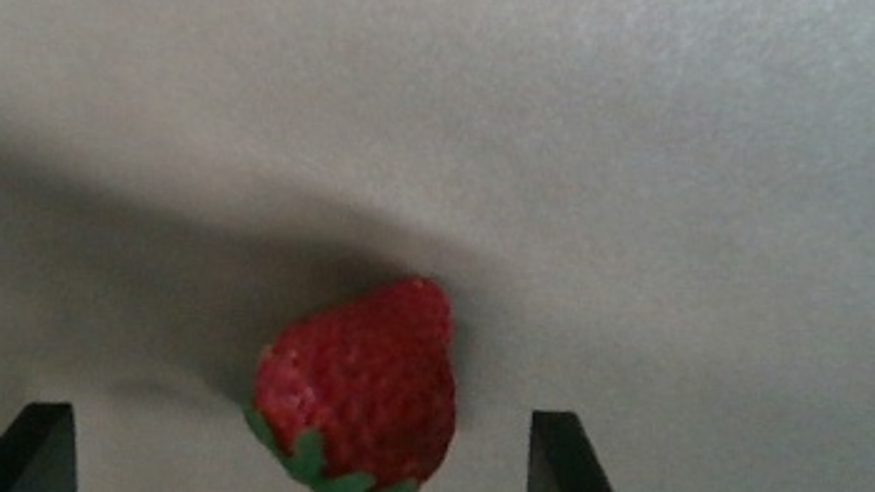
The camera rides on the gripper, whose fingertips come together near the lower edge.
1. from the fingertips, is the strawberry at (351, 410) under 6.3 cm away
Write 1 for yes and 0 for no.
1
